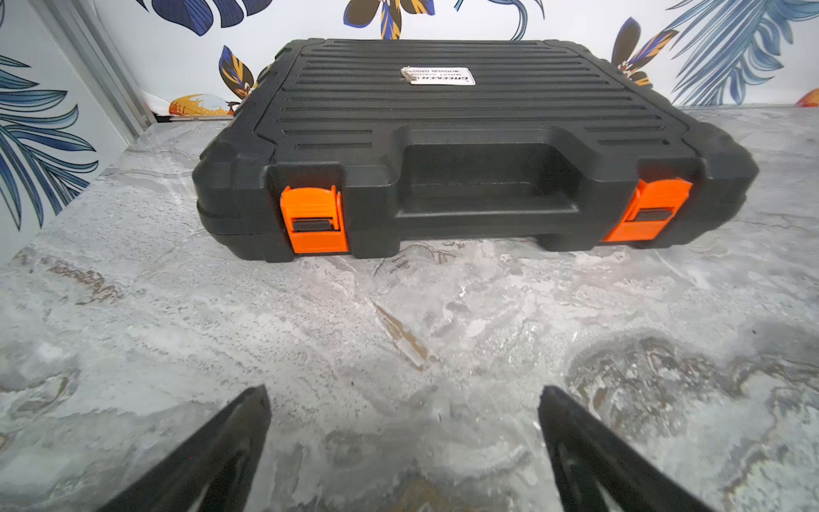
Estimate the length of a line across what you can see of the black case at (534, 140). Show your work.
Real size ~ 34.4 cm
Edges: (201, 153), (726, 134)
Apparent size = sqrt((726 - 201)**2 + (153 - 134)**2) = 525 px
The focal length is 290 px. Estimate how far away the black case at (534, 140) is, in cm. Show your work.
Distance from the camera = focal length * real size / apparent size = 290 * 34.4 / 525 = 19.0 cm
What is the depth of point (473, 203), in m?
0.187
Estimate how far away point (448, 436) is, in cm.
14.4
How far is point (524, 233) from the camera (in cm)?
19.5
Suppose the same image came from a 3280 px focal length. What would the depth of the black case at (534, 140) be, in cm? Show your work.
Distance from the camera = focal length * real size / apparent size = 3280 * 34.4 / 525 = 214.9 cm
